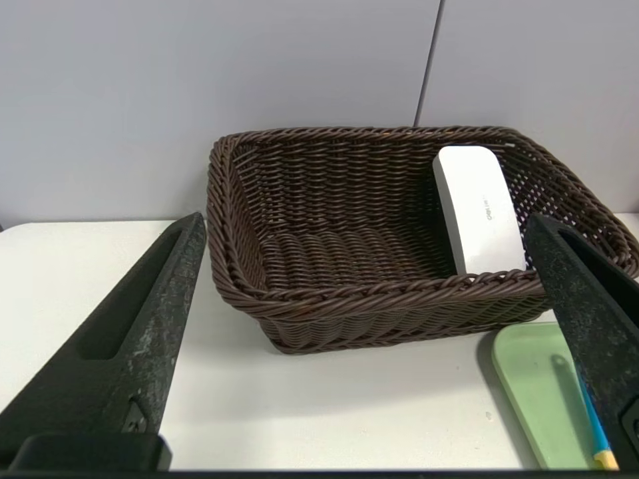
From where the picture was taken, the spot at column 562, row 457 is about 28.1 centimeters away.
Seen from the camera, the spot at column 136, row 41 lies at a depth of 33.7 centimeters.
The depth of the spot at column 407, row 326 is 32.4 centimeters.
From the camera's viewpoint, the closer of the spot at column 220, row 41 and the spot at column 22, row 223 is the spot at column 220, row 41.
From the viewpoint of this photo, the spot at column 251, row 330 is 35.1 centimeters away.
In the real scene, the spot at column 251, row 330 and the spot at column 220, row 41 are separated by 23.4 centimeters, point to point.
